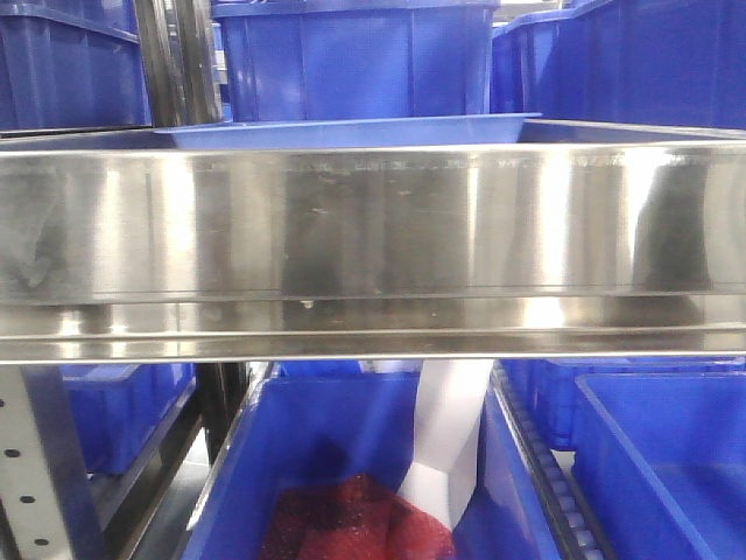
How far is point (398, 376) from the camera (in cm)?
91.4
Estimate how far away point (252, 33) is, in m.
0.71
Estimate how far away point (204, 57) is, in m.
0.98
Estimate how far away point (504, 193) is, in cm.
25.3
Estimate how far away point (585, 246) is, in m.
0.26
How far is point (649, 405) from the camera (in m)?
0.90
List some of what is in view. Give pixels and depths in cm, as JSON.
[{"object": "perforated grey shelf upright", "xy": [36, 408], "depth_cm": 45.4}, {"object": "dark metal shelf post", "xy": [176, 36], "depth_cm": 95.5}, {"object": "roller conveyor rail", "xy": [541, 462], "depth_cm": 97.7}]
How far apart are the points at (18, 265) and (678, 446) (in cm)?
96.1
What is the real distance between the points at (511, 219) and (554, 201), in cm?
2.0
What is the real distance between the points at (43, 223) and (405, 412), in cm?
69.7
